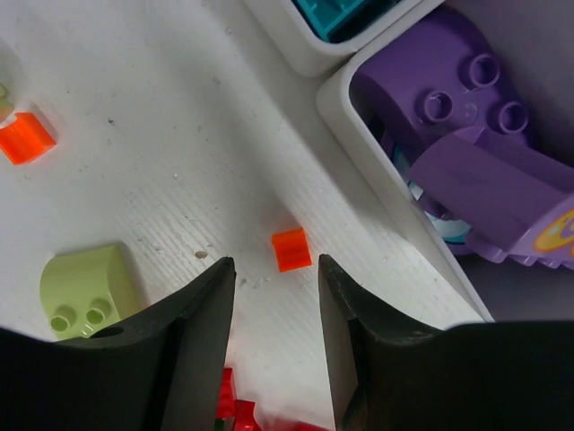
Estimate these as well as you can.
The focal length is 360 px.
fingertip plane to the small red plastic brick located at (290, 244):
0.016 metres.
